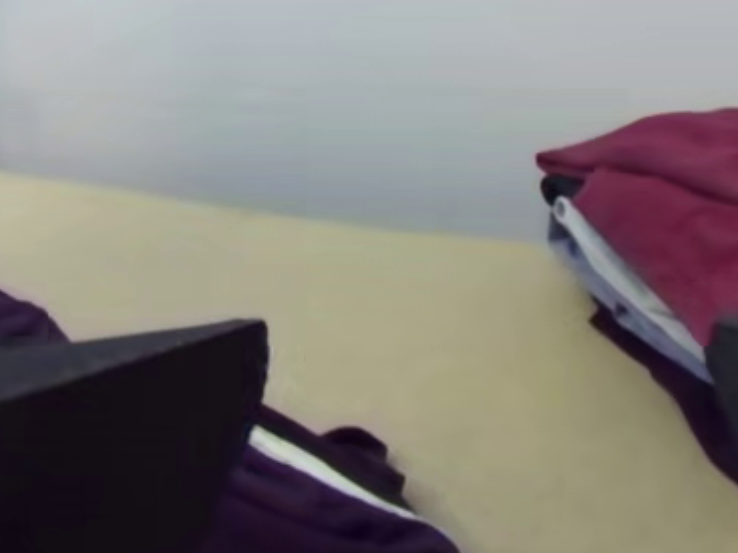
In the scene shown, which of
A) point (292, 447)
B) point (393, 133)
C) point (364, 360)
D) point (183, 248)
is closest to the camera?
point (292, 447)

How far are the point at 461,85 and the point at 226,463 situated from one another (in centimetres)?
55.4

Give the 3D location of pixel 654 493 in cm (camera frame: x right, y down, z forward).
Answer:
(12.1, 10.1, 27.8)

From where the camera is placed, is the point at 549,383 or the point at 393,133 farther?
the point at 393,133

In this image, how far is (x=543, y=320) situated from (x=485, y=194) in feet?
0.730

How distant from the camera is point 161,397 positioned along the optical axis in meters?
0.079

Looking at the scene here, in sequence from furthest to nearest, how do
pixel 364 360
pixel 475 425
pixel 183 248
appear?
pixel 183 248
pixel 364 360
pixel 475 425

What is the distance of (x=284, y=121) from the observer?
67.4 cm

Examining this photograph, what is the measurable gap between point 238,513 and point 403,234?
38.5 cm

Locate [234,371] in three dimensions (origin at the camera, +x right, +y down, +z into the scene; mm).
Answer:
(-19, 13, 95)

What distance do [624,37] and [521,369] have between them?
1.072 feet

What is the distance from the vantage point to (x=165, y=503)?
81mm

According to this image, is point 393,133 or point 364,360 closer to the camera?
point 364,360

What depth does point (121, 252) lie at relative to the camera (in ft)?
1.798

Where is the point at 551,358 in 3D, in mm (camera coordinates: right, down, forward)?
(105, 50, 393)

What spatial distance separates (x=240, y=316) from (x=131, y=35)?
0.419m

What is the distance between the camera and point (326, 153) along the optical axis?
671mm

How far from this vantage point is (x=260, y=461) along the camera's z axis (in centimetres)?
25.6

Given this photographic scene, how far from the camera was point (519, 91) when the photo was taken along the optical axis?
0.587 meters

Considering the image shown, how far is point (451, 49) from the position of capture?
0.592 metres

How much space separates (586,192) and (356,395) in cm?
16.8

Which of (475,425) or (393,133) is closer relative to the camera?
(475,425)

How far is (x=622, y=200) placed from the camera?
1.144ft
